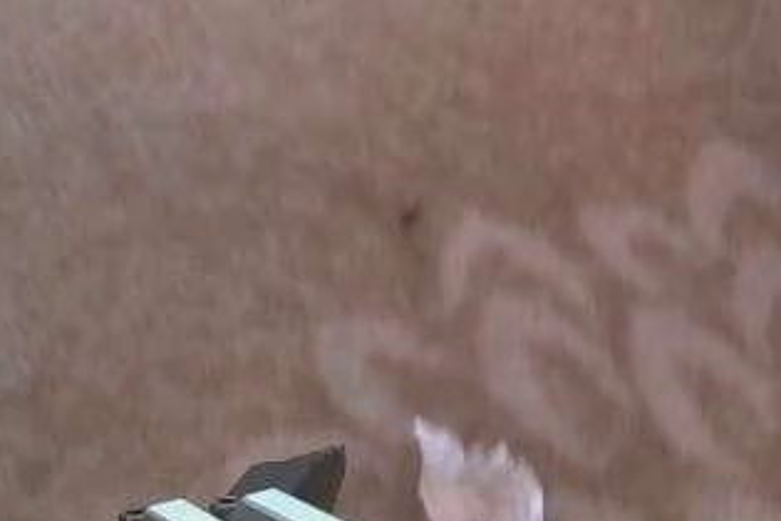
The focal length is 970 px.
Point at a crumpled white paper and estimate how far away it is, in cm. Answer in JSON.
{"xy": [474, 487], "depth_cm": 26.7}
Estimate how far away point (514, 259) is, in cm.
32.3
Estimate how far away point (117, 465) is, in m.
0.269
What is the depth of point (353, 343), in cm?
29.9
